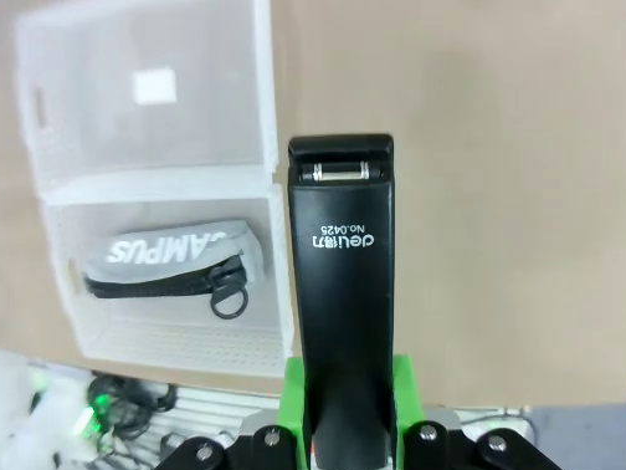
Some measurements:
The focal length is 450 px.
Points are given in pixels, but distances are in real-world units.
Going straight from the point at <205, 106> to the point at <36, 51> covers 218 mm.
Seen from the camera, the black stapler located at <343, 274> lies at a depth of 109 mm.
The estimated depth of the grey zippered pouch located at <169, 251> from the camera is 494 mm.
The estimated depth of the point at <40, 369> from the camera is 866 mm.
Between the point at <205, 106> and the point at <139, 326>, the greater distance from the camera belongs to the point at <139, 326>.
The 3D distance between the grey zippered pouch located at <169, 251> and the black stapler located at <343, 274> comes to 421 mm.
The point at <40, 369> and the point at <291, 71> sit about 871 mm from each other.
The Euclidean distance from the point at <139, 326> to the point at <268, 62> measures 387 mm.
